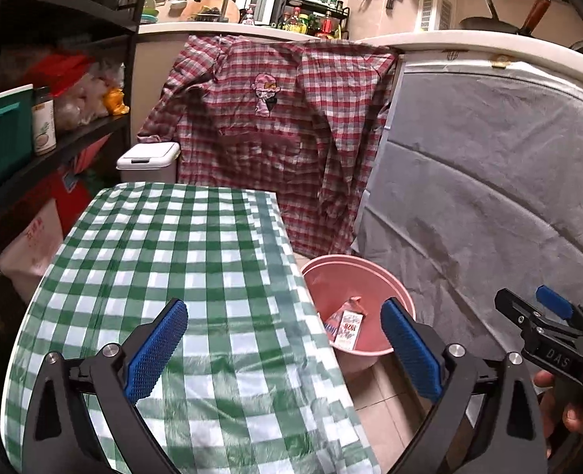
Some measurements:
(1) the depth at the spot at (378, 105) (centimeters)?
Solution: Roughly 58.6 cm from the viewpoint.
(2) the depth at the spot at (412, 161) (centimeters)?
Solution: Roughly 48.7 cm from the viewpoint.
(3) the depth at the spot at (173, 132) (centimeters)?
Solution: Roughly 78.4 cm from the viewpoint.
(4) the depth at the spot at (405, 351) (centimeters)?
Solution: Roughly 8.4 cm from the viewpoint.
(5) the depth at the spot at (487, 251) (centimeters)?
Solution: Roughly 30.4 cm from the viewpoint.
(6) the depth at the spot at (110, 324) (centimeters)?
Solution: Roughly 24.2 cm from the viewpoint.
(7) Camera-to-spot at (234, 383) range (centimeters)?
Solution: I'd estimate 23.3 cm.
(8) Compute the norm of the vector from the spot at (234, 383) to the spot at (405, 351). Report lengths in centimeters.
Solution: Just about 22.1 cm.
